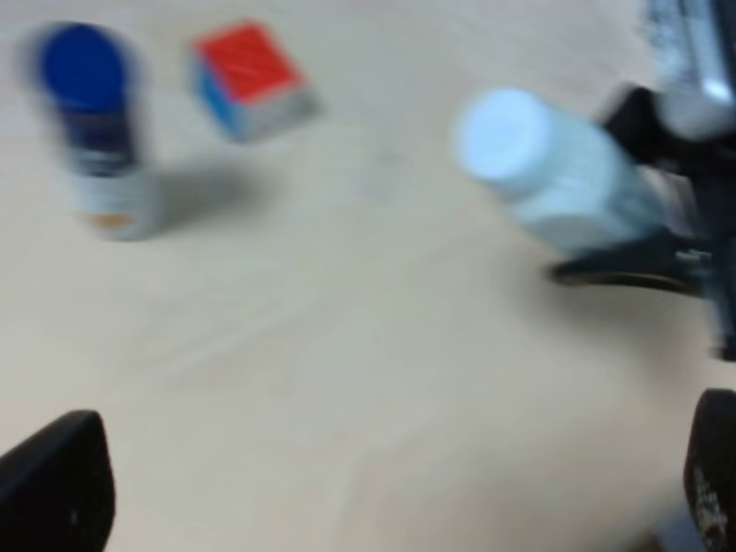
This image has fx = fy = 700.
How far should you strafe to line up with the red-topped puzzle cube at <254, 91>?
82 mm left.
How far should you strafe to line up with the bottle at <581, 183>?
92 mm right.
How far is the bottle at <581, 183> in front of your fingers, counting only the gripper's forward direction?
About 207 mm.
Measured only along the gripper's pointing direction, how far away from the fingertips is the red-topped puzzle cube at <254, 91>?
About 381 mm.
